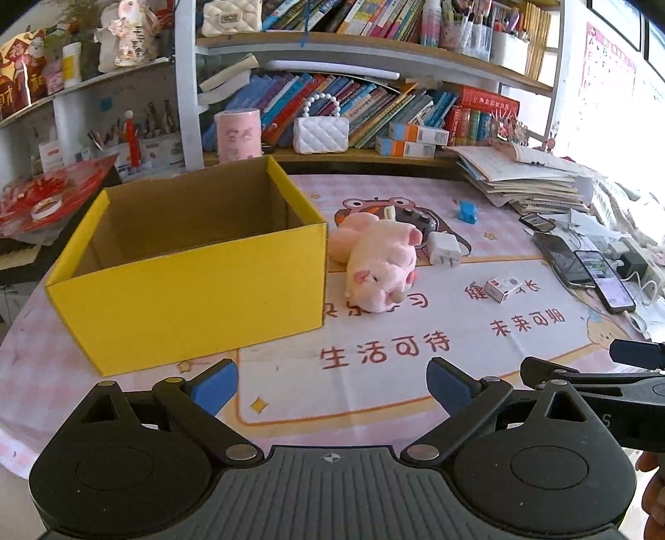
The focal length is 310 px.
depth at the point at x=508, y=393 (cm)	8.1
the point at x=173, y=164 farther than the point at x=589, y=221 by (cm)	16.0
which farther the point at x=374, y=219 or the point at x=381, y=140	point at x=381, y=140
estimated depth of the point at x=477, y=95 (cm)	69.1
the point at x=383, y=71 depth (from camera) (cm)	61.2
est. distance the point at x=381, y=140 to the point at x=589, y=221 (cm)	57.1
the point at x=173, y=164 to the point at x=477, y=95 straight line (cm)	87.9
